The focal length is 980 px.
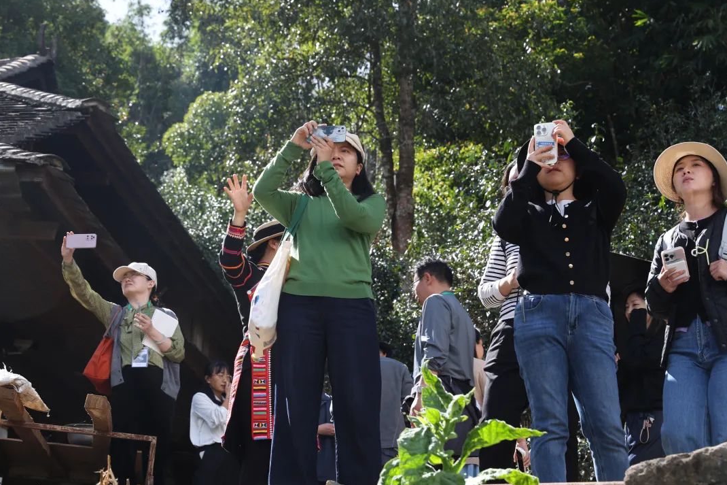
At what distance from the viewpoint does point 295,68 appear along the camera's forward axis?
50.4ft

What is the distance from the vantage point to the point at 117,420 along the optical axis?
22.8ft

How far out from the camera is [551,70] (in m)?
16.2

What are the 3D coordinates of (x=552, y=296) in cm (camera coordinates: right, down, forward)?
(86, 24, 446)

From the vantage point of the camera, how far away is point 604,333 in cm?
440

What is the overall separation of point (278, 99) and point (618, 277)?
373 inches

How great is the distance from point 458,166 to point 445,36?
6.62 feet

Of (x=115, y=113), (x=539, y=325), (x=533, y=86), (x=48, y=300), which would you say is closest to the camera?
(x=539, y=325)

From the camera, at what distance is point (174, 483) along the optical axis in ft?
32.0

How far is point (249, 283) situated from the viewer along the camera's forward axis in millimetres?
6193

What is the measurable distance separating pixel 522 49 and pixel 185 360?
9.03 m

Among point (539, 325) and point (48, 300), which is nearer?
point (539, 325)

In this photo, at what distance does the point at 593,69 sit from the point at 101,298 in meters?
13.3

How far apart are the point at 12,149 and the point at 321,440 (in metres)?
3.13

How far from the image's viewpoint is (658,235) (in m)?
10.6

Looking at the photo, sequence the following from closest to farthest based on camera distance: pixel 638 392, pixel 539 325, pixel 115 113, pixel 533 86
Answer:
pixel 539 325
pixel 638 392
pixel 533 86
pixel 115 113

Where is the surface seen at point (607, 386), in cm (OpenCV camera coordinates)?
(108, 64, 432)

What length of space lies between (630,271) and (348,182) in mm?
2332

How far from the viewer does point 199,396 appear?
26.6 feet

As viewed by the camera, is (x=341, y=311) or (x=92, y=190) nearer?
(x=341, y=311)

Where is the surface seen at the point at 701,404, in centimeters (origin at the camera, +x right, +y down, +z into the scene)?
(149, 71, 430)

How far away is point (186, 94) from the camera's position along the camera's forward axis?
141 feet

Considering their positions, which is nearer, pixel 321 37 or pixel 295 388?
pixel 295 388
